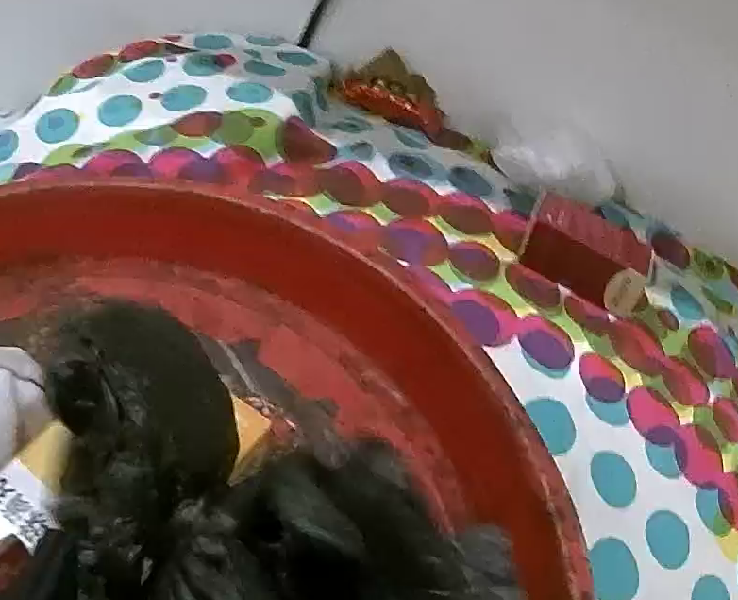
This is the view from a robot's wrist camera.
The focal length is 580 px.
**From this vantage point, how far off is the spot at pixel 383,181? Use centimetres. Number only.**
30

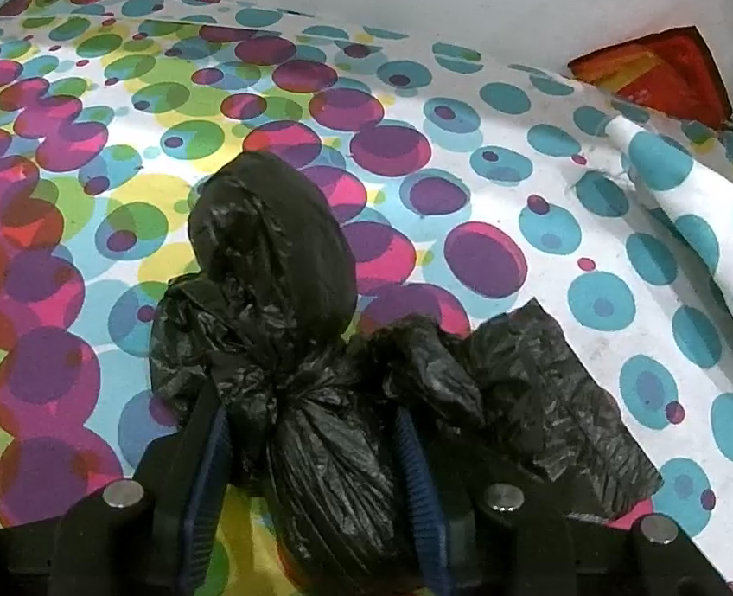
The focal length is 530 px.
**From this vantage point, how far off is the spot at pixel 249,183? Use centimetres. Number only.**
10

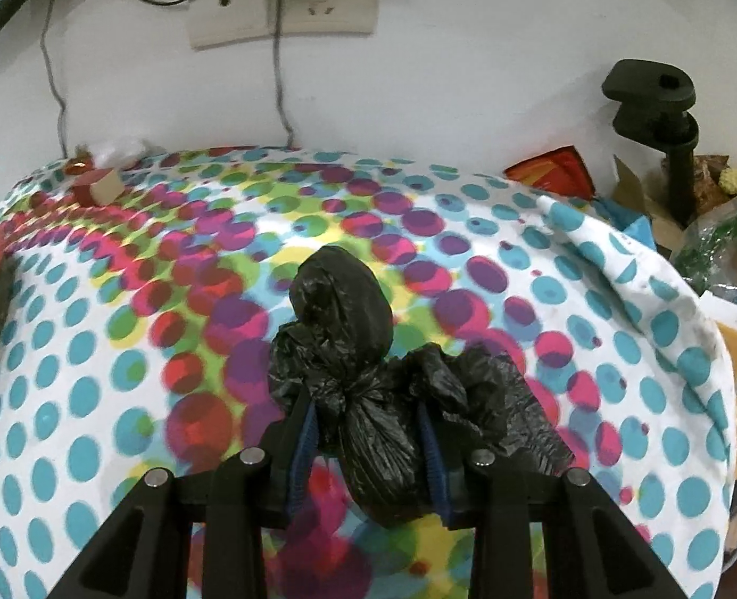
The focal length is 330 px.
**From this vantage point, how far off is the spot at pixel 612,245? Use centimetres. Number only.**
16

